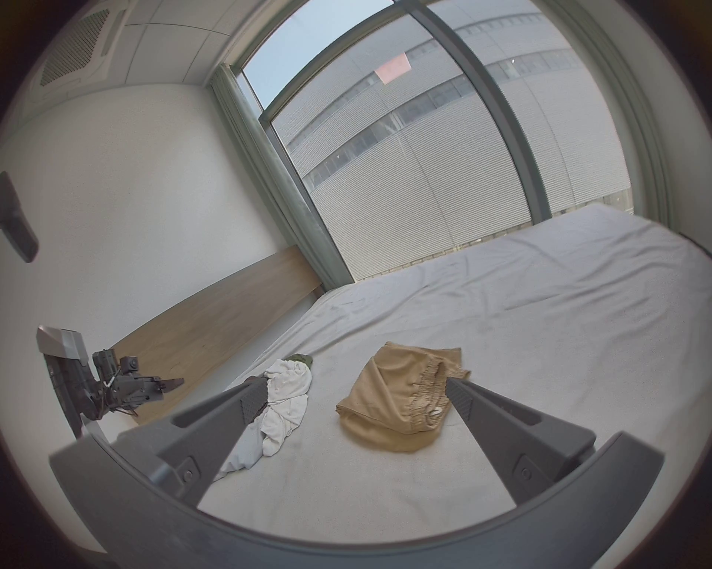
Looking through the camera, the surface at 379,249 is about 54.8 in away.
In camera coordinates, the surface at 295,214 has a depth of 52.8 in.
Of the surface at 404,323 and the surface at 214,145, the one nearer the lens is the surface at 404,323.
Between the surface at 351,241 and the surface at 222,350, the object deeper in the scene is the surface at 351,241.
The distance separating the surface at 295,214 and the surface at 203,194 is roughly 27.1 in.
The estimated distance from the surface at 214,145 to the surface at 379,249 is 64.5 in.
